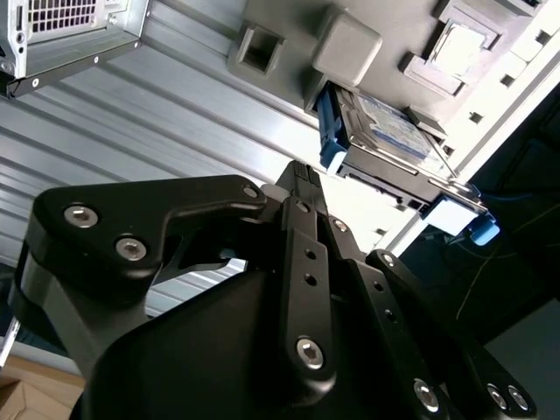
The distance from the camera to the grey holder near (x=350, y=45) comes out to 18 cm.
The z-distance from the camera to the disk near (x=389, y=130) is 25 cm.
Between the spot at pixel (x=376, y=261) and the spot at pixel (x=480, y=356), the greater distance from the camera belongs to the spot at pixel (x=376, y=261).
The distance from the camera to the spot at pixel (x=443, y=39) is 28 cm.
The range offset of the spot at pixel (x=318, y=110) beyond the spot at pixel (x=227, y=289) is 20 cm.
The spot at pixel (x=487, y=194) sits 123 cm from the camera.
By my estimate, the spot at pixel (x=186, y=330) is 7 cm from the camera.
